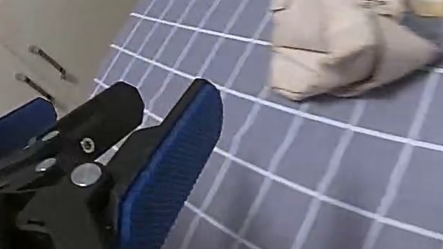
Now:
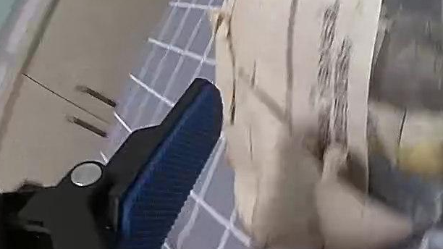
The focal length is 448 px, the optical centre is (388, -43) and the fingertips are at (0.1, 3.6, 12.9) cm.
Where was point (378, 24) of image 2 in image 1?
out of view
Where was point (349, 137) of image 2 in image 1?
out of view
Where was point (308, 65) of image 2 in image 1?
out of view
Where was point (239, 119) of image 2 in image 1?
[296, 4]
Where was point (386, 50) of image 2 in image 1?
out of view
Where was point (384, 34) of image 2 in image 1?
out of view
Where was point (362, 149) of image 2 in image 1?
[398, 6]
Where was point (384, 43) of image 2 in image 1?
out of view
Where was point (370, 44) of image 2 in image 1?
out of view
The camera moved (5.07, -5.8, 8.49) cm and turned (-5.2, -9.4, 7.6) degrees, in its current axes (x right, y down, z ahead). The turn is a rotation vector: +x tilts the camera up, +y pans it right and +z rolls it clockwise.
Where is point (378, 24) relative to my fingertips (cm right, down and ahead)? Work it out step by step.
In image 1: out of view, so can't triangulate
Depth ≈ 13.8 cm
Right of the camera = (x - centre x) * depth / focal length = (378 - 388) * 13.8 / 448 = -0.3 cm
Down from the camera = (y - centre y) * depth / focal length = (24 - (-43)) * 13.8 / 448 = 2.1 cm
Offset = (right, down, depth) - fingertips = (-0.3, 2.1, 13.8) - (0.1, 3.6, 12.9) = (-0.4, -1.5, 0.9) cm
Between the fingers? maybe
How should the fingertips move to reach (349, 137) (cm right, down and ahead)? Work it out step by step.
In image 1: out of view, so can't triangulate
Depth ≈ 13.1 cm
Right of the camera ≈ -1.2 cm
Down from the camera ≈ 5.6 cm
Offset = (right, down, depth) - fingertips = (-1.2, 5.6, 13.1) - (0.1, 3.6, 12.9) = (-1.3, 2.0, 0.2) cm
Between the fingers? no
